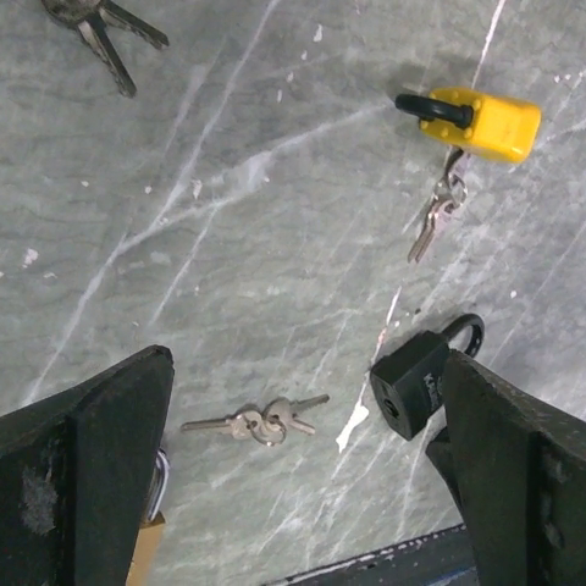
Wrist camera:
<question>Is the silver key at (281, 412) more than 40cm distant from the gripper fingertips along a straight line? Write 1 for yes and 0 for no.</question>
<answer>0</answer>
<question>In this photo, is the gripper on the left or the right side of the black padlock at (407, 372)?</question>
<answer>left</answer>
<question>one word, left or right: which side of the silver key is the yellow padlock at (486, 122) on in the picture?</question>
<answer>right</answer>
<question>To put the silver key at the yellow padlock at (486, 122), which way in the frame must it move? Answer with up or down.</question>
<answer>up</answer>
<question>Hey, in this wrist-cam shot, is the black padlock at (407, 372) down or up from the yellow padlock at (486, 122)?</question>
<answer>down</answer>
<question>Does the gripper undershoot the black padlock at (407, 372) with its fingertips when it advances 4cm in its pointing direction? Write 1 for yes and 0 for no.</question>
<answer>1</answer>
